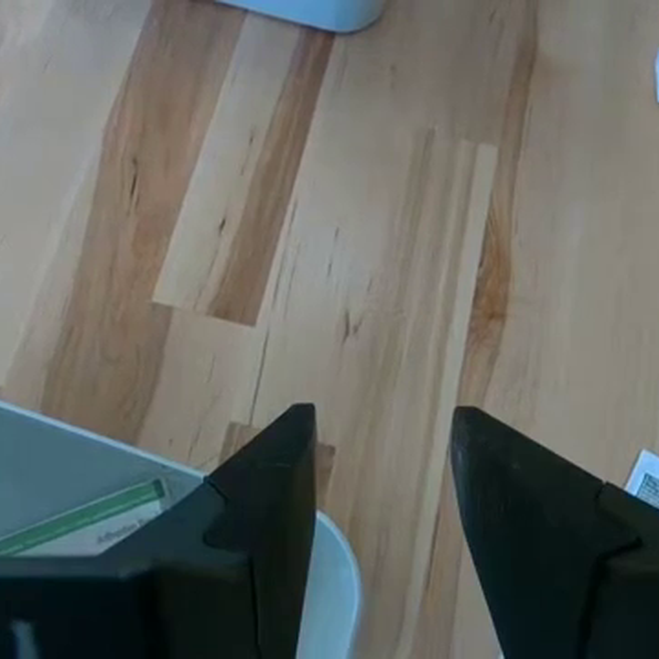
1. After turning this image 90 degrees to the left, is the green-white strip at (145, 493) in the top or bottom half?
bottom
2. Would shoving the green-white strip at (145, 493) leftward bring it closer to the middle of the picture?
no
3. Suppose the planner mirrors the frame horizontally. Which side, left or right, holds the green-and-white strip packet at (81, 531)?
right
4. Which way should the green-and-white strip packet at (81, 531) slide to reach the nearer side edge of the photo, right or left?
left
